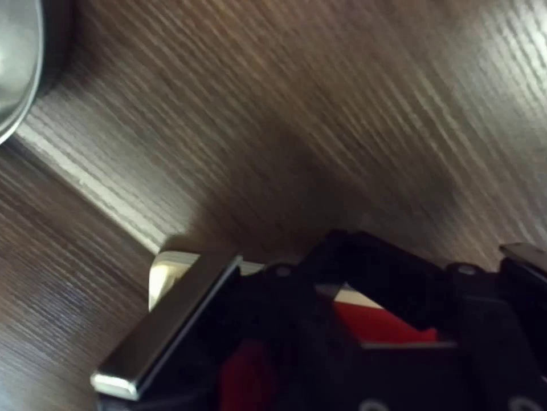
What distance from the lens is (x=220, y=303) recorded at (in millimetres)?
117

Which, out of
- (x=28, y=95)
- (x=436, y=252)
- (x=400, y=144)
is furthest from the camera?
(x=436, y=252)

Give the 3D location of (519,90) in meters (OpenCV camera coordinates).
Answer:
(0.080, -0.037, 0.135)

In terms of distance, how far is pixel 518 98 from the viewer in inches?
5.37

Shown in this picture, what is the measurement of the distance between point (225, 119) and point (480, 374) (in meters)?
0.110

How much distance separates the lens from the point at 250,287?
4.88 inches

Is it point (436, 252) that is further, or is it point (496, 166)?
point (436, 252)

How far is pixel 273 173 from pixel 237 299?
56 mm

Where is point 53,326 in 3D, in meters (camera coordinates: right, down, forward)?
(-0.110, 0.061, 0.211)

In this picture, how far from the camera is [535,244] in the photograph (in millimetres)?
162

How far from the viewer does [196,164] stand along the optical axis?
159 millimetres

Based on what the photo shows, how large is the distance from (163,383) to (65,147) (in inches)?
4.31

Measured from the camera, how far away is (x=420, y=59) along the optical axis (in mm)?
134

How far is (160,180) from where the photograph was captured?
16.4cm

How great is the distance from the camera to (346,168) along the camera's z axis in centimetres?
15.4

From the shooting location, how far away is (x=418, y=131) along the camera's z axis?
5.68 inches

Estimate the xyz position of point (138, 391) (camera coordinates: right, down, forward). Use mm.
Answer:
(-27, 37, 83)

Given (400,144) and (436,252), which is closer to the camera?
(400,144)

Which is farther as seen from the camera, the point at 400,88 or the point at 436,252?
the point at 436,252

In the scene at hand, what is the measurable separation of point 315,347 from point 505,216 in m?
0.110

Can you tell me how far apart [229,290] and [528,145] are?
11.3 centimetres

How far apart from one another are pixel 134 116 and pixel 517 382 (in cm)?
13.8

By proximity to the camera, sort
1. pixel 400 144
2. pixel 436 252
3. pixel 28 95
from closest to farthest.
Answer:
pixel 28 95
pixel 400 144
pixel 436 252
